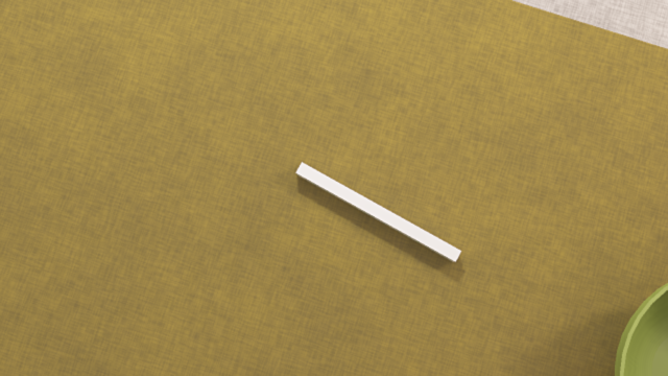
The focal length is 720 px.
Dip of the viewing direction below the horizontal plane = 83°
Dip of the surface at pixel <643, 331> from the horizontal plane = 40°
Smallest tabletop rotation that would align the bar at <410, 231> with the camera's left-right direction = 29°
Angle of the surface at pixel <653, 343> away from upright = 76°
